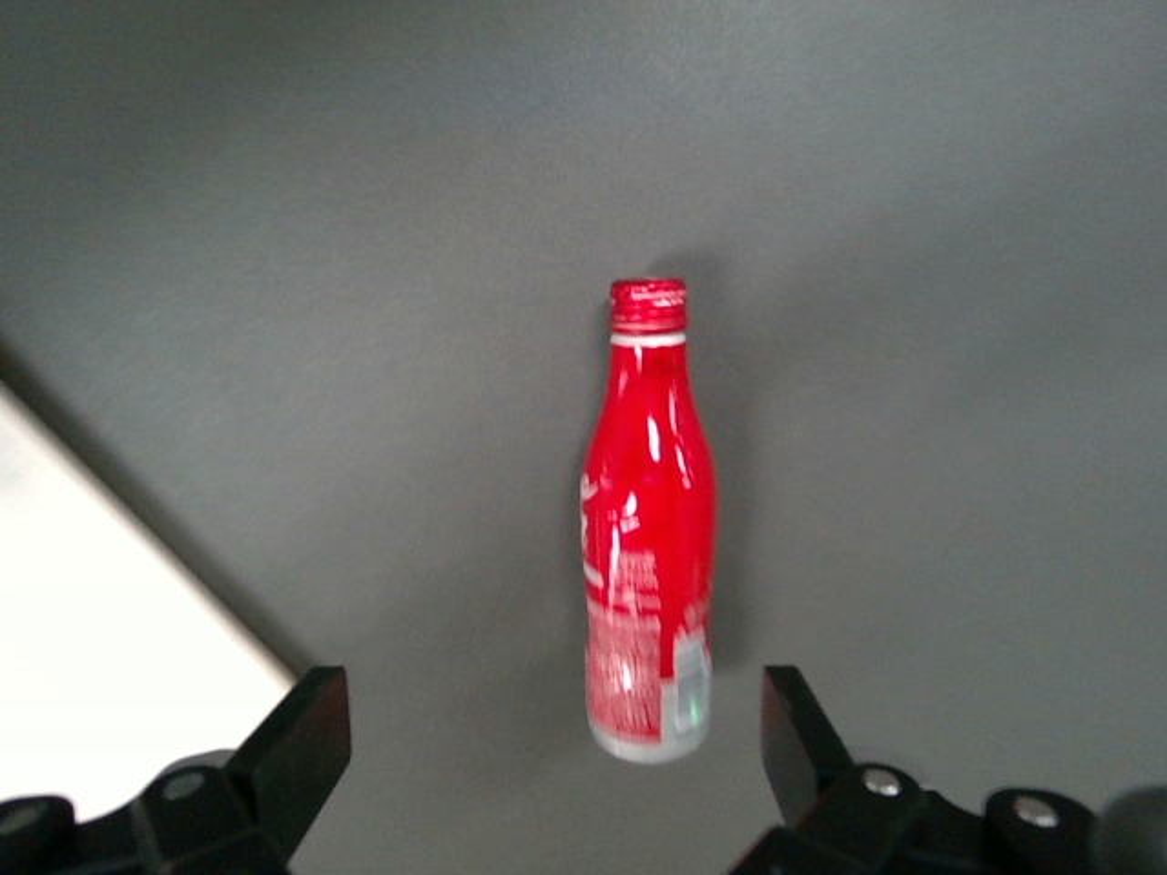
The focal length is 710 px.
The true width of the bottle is 4.8 cm.
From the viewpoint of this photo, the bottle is 24.6 cm away.
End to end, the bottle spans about 18.1 cm.
